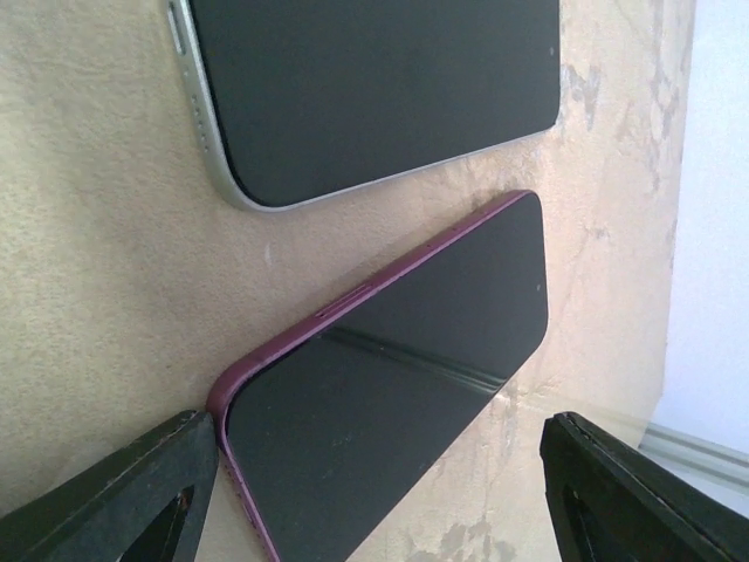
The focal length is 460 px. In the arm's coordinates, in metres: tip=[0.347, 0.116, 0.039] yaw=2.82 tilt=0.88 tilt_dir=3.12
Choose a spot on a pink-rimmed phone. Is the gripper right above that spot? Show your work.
Pink-rimmed phone: pixel (336, 415)
Where the gripper would land: (306, 403)
Error right in the image ≈ 0.010 m
Error up in the image ≈ -0.007 m
Image right, in the arm's axes = (cos(yaw), sin(yaw)) = (cos(2.82), sin(2.82)) = (-0.949, 0.316)
Image up, in the arm's axes = (-sin(yaw), cos(yaw)) = (-0.316, -0.949)
Move = error right · image right + error up · image up = 0.010 · (-0.949, 0.316) + (-0.007) · (-0.316, -0.949) = (-0.007, 0.010) m
Target = tip + move = (0.347, 0.116) + (-0.007, 0.010) = (0.340, 0.126) m
Distance to move = √((-0.007)² + 0.010²) = 0.012 m
Lined up (within 0.02 m)? 0.012 < 0.02, so yes
